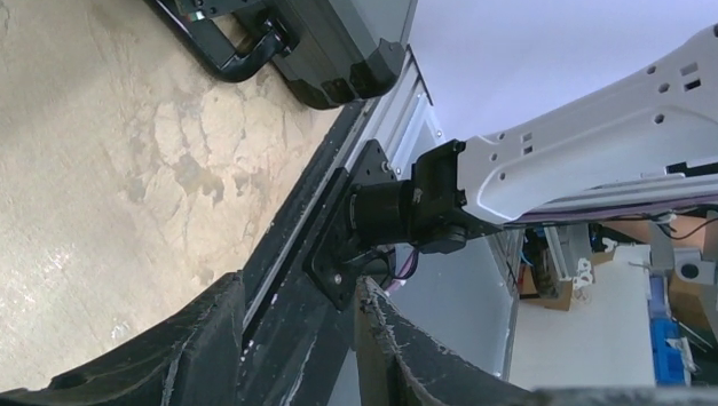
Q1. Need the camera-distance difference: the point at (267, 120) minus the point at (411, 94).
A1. -11 in

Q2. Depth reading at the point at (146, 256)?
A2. 12 in

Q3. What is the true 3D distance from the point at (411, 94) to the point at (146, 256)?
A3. 19 in

